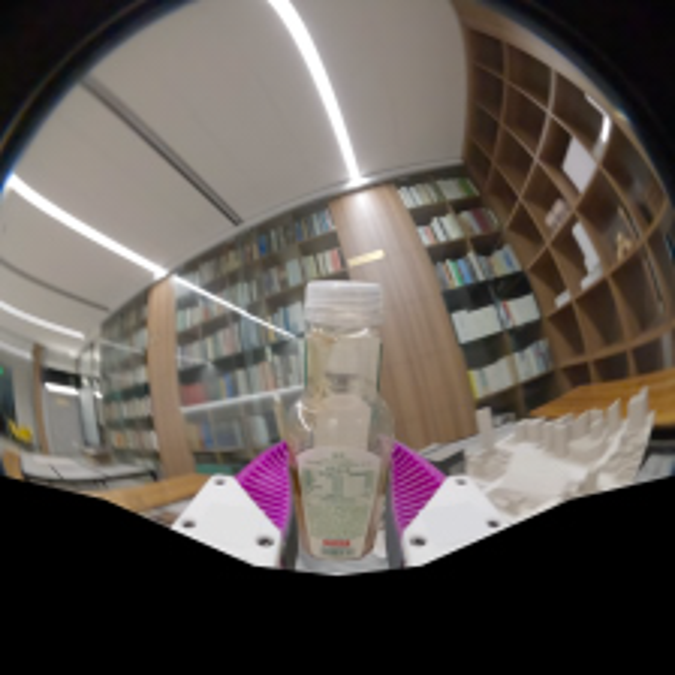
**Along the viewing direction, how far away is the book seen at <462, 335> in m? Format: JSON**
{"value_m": 2.075}

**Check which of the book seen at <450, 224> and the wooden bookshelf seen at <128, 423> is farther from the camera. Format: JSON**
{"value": "wooden bookshelf"}

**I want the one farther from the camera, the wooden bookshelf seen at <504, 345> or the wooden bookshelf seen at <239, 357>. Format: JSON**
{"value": "wooden bookshelf seen at <239, 357>"}

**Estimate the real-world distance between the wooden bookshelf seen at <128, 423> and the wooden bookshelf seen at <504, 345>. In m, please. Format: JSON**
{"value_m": 5.188}

